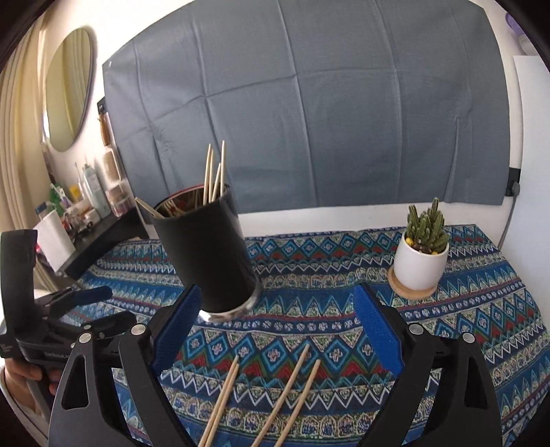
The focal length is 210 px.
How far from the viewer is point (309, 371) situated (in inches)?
7.50

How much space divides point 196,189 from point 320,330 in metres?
0.250

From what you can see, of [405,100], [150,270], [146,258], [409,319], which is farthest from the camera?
[146,258]

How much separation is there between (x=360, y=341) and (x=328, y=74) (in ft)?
1.490

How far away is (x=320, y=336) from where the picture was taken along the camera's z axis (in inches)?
8.95

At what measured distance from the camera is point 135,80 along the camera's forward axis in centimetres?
38.5

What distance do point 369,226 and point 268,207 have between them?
253 millimetres

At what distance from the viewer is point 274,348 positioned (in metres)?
0.224

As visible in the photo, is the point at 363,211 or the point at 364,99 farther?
the point at 363,211

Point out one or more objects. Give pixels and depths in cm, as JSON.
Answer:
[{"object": "white pot", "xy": [421, 264], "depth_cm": 21.2}]

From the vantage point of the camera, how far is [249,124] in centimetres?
41.8

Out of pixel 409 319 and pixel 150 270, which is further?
pixel 150 270

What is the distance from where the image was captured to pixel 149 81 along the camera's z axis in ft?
1.266

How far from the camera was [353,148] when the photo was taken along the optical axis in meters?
0.400

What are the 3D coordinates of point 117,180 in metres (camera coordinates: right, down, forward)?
(-0.530, -0.165, 0.554)

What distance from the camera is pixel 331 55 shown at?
30.6 cm

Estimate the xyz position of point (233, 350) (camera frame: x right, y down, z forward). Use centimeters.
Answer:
(-5.0, 14.9, 22.7)

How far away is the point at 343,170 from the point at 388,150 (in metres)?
0.112
